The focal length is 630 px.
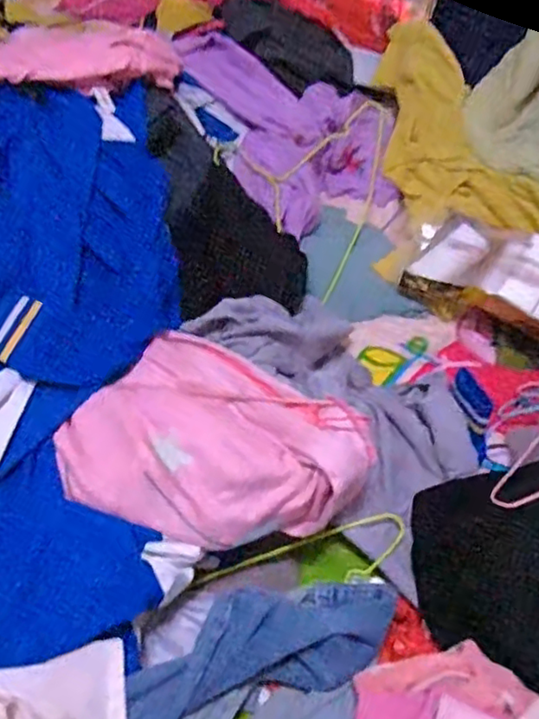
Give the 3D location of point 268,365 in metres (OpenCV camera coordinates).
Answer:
(-0.001, 0.008, 0.760)

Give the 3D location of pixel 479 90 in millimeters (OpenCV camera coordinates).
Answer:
(329, -421, 989)

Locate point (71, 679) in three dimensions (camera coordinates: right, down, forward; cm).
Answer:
(-17.3, 28.0, 54.4)

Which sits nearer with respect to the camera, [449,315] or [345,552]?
[345,552]

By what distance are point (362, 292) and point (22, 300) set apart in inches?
17.86

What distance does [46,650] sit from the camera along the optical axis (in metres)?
0.561

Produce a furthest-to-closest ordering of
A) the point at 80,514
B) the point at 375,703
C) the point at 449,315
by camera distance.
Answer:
1. the point at 449,315
2. the point at 80,514
3. the point at 375,703

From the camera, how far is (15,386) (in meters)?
0.652

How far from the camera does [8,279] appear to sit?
691 millimetres

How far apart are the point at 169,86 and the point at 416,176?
0.395 m

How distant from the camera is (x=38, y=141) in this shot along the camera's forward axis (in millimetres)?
762

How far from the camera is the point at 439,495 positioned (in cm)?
70.4

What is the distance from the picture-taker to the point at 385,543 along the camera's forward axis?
698 millimetres

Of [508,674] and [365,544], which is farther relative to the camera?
[365,544]

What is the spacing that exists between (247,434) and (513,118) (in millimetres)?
701

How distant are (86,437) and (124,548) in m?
0.116

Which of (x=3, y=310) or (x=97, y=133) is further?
(x=97, y=133)

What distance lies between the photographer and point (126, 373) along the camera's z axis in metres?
0.684

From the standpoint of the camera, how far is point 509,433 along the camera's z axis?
788 millimetres

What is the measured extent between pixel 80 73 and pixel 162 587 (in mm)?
618

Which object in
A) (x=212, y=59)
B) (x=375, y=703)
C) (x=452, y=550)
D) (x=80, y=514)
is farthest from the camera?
(x=212, y=59)

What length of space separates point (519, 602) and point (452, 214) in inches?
20.47

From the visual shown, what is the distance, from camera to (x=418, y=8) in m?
1.170
